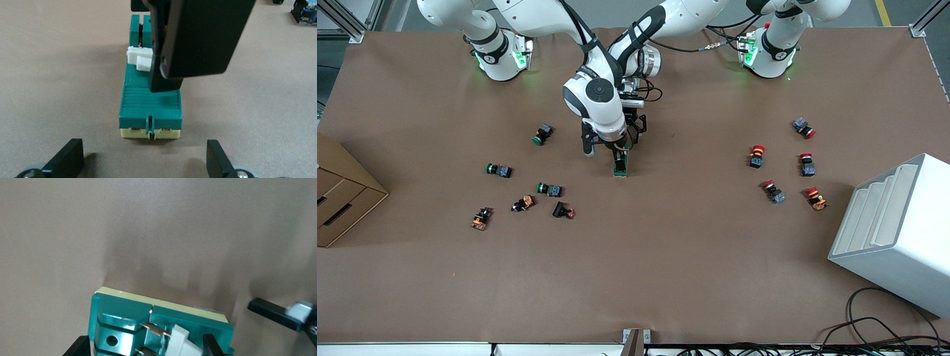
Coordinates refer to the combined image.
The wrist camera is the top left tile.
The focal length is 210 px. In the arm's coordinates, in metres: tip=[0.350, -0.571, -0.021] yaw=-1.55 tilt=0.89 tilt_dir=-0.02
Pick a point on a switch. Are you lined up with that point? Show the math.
Switch: pixel (150, 102)
Going straight down, the gripper lands at: (145, 151)
Gap right in the picture ≈ 0.003 m
Gap up in the picture ≈ 0.018 m
Picture right, in the arm's axes = (cos(yaw), sin(yaw)) = (cos(-1.55), sin(-1.55)) = (0.021, -1.000)
Picture up, in the arm's axes = (-sin(yaw), cos(yaw)) = (1.000, 0.021)
Move = gap right · picture right + gap up · picture up = 0.003 · (0.021, -1.000) + 0.018 · (1.000, 0.021) = (0.018, -0.003) m
Goal = tip + move = (0.350, -0.571) + (0.018, -0.003) = (0.368, -0.574) m
Length of the move = √(0.018² + (-0.003)²) = 0.018 m
Lined up (within 0.02 m)? 0.018 < 0.02, so yes
